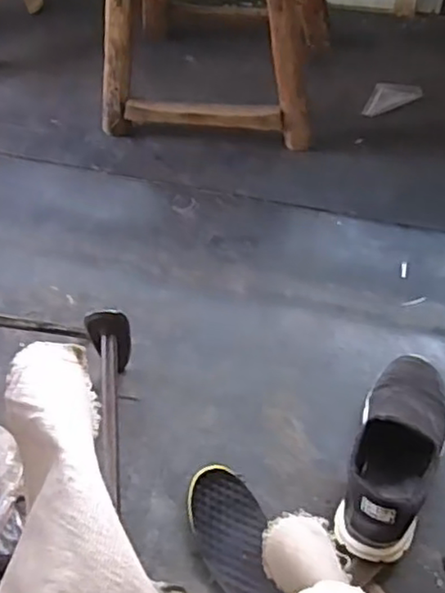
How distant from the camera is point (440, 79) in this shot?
1.160 m

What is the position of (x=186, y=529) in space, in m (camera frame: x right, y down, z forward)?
(-0.042, 0.273, 0.773)

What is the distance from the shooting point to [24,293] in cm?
95.3

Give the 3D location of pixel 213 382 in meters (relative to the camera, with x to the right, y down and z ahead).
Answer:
(-0.013, 0.115, 0.883)

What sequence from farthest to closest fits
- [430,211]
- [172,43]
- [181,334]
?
[172,43]
[430,211]
[181,334]

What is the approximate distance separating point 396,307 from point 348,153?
0.289 m

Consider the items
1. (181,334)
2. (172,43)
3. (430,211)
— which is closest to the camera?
(181,334)

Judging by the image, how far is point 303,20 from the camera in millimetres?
1152

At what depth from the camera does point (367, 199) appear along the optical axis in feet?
3.386

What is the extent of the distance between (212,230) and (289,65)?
277 mm

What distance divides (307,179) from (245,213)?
0.398 feet

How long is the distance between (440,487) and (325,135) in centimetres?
59.3

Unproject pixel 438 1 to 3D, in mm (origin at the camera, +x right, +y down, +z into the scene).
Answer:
(410, -564, 1248)

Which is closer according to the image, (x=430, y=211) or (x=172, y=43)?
(x=430, y=211)

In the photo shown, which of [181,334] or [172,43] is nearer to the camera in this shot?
[181,334]

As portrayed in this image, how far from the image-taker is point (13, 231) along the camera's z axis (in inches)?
40.42

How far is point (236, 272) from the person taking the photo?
0.967m

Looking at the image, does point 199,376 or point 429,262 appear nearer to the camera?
point 199,376

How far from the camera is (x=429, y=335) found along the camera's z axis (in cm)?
92.3

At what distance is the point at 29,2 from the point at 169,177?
0.523 metres

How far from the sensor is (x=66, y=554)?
0.330 m

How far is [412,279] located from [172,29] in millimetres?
642

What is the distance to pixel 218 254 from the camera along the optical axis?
98.4 cm
